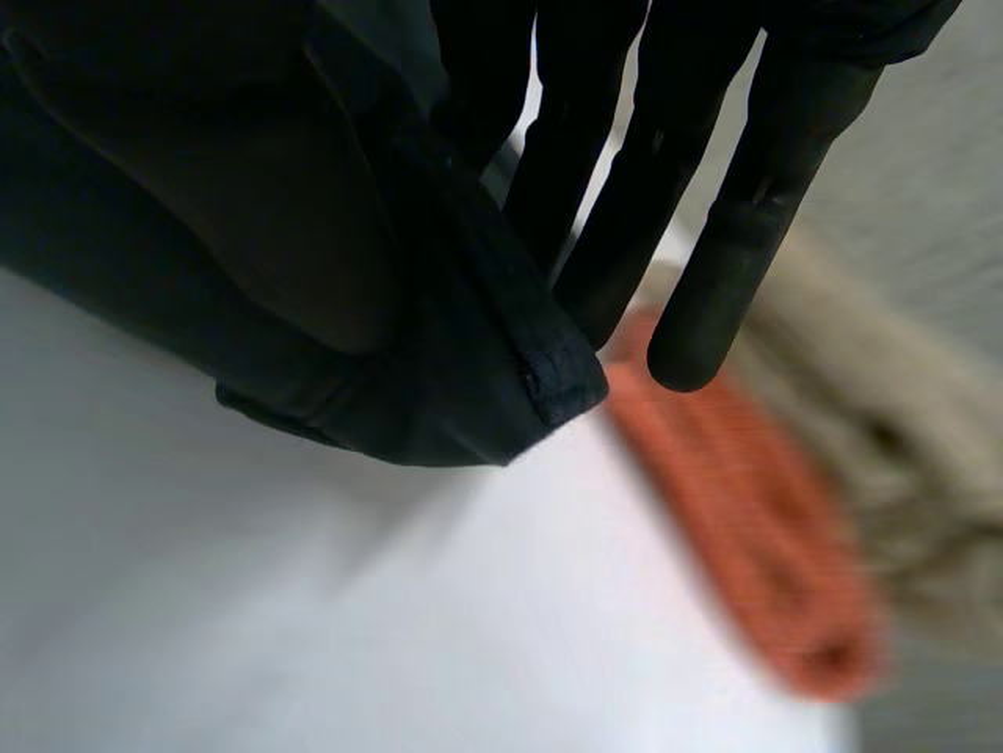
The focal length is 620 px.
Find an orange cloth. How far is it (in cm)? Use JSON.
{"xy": [764, 526], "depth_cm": 26.6}
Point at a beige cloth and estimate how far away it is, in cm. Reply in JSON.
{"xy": [897, 411], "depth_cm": 23.0}
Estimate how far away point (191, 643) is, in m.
0.125
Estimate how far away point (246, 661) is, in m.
0.131
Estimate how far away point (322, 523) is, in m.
0.161
